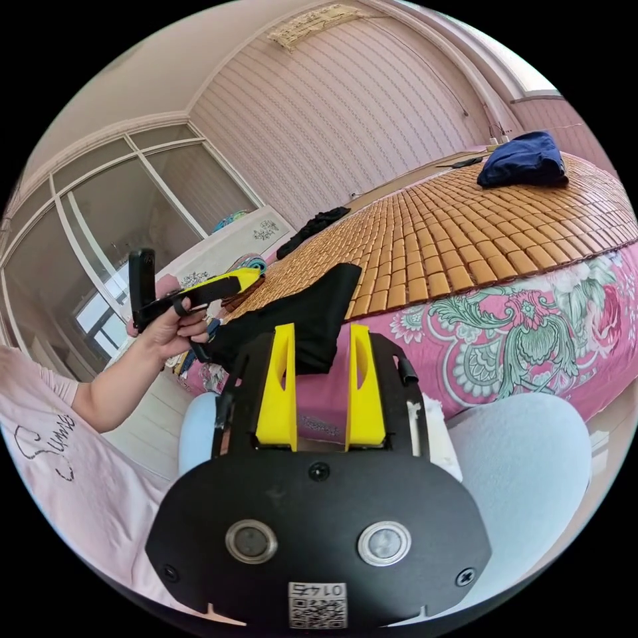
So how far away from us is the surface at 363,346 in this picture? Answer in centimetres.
approximately 9.7 centimetres
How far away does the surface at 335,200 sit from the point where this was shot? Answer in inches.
approximately 66.7 inches
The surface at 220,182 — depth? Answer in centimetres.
approximately 150.8 centimetres
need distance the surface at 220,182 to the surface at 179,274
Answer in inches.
approximately 51.2 inches
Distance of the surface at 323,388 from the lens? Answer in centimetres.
approximately 20.2 centimetres
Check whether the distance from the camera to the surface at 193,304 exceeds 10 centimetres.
yes
